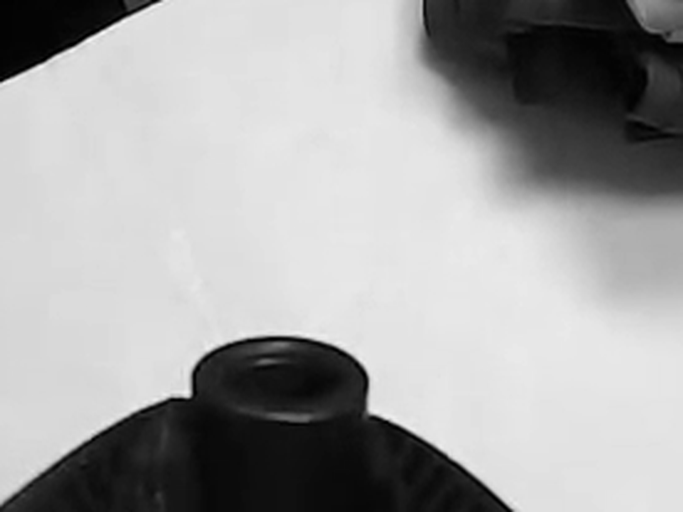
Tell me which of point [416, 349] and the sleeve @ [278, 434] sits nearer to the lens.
sleeve @ [278, 434]
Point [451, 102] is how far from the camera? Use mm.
416
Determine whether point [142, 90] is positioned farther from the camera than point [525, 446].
Yes
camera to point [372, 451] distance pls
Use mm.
138
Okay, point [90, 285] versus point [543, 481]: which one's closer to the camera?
point [543, 481]
